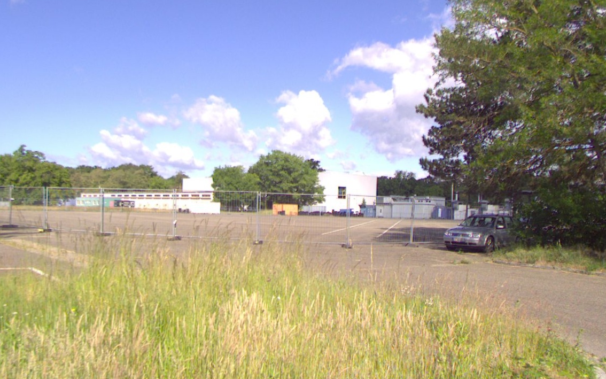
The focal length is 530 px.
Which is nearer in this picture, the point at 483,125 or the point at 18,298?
the point at 18,298

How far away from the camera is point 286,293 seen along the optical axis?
572cm

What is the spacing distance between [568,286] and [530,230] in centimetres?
777

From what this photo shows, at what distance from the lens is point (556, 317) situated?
789 cm

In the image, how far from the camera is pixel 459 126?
24.0m

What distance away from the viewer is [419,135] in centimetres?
2782

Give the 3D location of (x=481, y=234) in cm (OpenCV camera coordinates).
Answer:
(659, 164, 1984)

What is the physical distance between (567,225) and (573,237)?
2.54 ft

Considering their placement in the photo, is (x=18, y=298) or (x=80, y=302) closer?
(x=80, y=302)

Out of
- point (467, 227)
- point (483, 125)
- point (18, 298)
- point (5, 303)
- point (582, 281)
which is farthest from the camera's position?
point (483, 125)

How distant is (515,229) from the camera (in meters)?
18.8

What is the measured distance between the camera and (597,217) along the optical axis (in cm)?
1692

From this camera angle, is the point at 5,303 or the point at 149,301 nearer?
the point at 5,303

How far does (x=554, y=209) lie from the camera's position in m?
18.7

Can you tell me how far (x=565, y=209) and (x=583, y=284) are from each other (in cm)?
627

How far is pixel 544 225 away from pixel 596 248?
230cm

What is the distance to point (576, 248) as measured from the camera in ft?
53.3

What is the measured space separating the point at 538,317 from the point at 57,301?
6.59 metres

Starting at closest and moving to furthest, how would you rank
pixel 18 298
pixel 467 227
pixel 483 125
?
pixel 18 298, pixel 467 227, pixel 483 125

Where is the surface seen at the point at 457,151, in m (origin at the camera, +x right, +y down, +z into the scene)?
(7.17, -1.68, 25.15)

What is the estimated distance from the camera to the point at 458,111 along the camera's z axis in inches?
978

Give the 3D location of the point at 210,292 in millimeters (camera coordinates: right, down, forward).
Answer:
(-907, 973, 5118)

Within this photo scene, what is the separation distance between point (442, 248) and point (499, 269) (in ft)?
22.4
